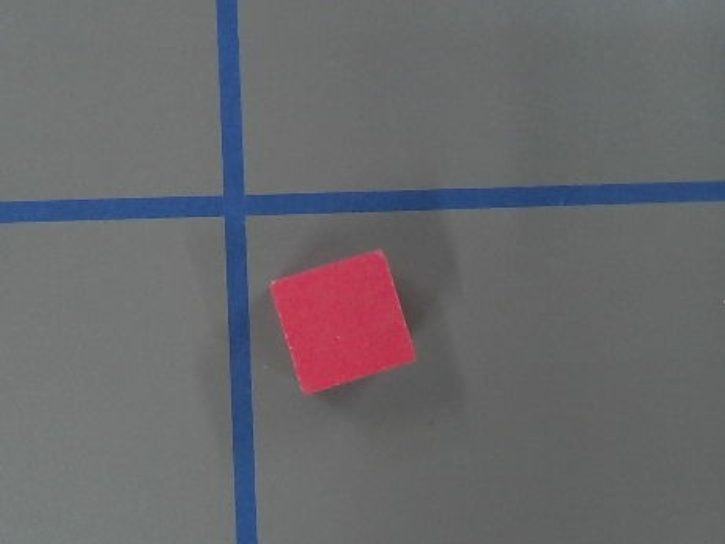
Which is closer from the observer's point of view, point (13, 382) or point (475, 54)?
point (13, 382)

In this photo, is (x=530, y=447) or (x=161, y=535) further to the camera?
(x=530, y=447)

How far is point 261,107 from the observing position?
1.134 ft

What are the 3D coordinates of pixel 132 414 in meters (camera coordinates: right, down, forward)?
(-0.108, 0.067, 0.336)

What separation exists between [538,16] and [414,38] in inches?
2.42

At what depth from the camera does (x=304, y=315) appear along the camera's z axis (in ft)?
0.97

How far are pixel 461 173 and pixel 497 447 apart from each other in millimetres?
134

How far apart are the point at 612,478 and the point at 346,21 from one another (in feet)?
0.84

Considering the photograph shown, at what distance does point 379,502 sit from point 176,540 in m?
0.10

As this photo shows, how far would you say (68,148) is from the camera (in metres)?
0.33

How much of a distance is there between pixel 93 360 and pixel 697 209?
0.30 metres

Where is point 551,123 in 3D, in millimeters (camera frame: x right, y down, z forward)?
(91, -72, 363)

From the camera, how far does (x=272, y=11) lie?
0.35 metres

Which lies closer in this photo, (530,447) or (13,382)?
(13,382)

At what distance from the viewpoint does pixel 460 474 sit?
0.35 metres

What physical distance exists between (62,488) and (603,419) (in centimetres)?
26.3

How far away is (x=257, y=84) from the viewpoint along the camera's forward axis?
34.5cm

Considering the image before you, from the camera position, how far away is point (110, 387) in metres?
0.34

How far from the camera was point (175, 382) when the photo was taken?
33.9 cm

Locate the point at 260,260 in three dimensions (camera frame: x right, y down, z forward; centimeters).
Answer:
(-4.9, -0.6, 34.5)

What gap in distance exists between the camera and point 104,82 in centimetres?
33.7
